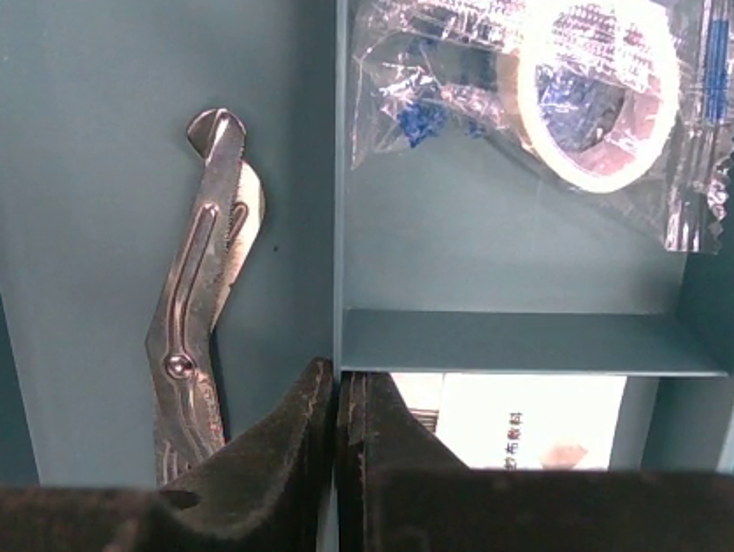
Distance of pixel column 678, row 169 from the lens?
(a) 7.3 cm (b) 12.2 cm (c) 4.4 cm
b
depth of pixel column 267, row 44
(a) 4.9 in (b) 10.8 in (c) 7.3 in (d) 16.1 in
a
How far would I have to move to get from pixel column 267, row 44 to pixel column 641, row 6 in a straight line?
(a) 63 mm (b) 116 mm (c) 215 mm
a
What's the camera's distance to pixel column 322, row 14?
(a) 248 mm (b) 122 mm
b
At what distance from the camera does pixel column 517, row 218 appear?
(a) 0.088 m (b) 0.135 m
b
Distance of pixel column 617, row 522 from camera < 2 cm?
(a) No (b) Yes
a
